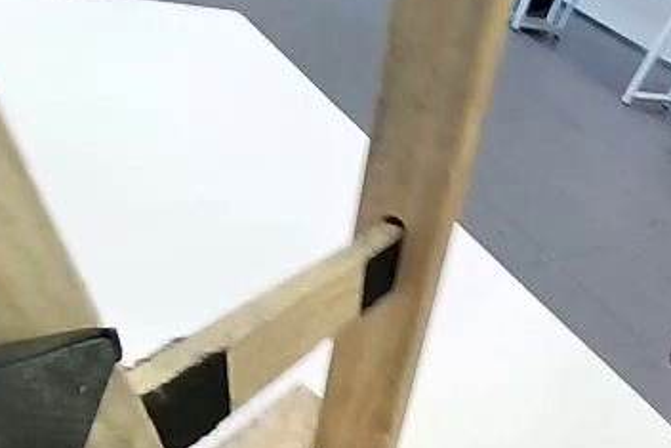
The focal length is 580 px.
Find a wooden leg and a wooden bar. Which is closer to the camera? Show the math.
Wooden leg: pixel (416, 143), depth ≈ 16.9 cm
Wooden bar: pixel (201, 376), depth ≈ 12.7 cm
Depths: 12.7 < 16.9
Closer: wooden bar
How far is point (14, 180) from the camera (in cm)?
8.3
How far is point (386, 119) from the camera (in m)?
0.17
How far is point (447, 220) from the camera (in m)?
0.18
